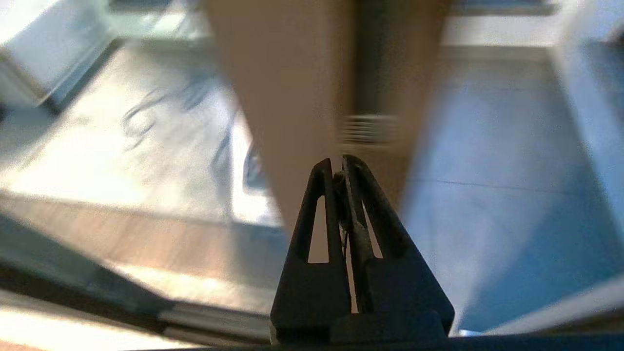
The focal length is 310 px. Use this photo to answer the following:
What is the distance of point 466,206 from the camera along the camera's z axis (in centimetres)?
117.1

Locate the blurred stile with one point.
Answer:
(293, 98)

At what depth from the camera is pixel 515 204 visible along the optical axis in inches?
45.35

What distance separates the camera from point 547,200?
45.10 inches

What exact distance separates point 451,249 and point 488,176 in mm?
349

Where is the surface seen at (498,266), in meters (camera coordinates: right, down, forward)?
(0.619, 0.303, 1.047)

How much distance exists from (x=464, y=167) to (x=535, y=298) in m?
0.509

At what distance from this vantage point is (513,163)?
1.240 meters

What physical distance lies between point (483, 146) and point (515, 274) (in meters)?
0.520

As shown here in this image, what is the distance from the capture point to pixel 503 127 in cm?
133.2

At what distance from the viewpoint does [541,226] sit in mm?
1100

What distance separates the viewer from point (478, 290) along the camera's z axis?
3.331ft

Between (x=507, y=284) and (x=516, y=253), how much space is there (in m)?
0.118

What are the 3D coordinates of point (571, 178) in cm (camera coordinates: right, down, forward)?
(97.1, 0.7, 117.8)

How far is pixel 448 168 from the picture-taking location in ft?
4.141
